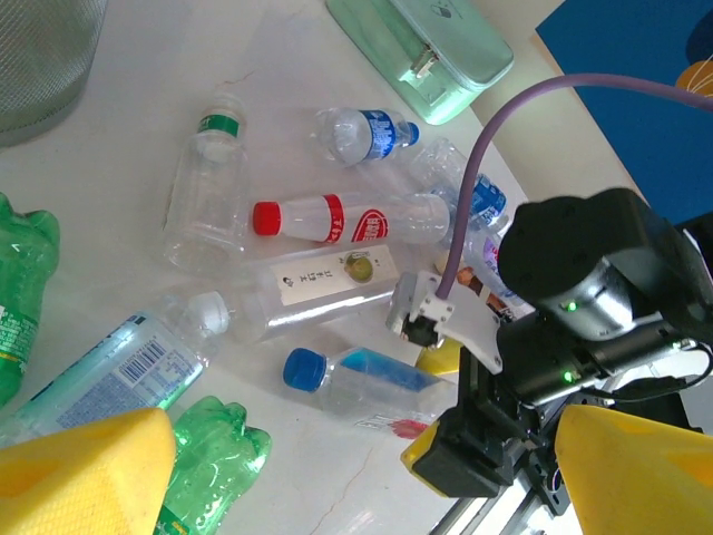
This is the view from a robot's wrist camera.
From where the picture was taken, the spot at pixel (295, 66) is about 0.532 metres away.
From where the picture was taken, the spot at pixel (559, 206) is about 0.218 metres away.
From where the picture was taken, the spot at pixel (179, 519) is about 0.225 metres away.
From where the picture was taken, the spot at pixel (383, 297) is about 0.390 metres away.
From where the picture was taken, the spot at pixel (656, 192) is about 0.666 metres away.
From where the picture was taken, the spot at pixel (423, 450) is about 0.280 metres away.
